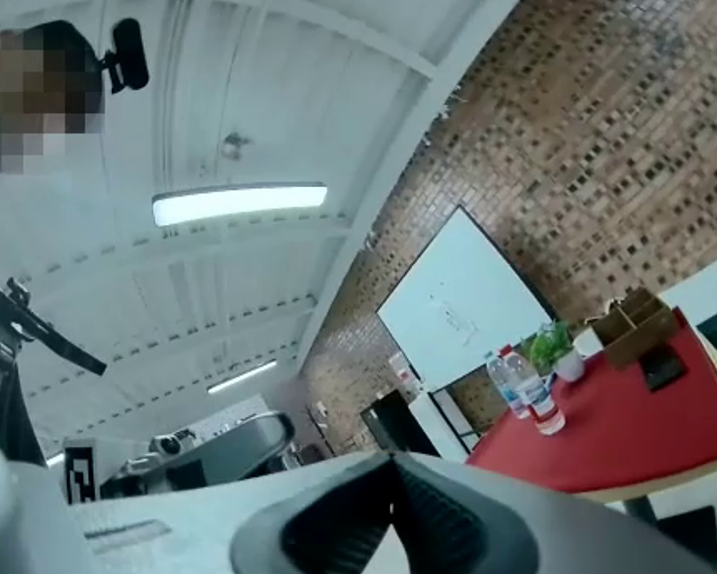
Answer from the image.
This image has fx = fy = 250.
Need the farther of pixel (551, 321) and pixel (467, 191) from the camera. pixel (467, 191)
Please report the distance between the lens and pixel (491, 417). 6.1 feet
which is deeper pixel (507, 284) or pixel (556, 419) pixel (507, 284)
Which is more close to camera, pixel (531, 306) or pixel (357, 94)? pixel (531, 306)
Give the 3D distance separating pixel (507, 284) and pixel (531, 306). 0.6 feet
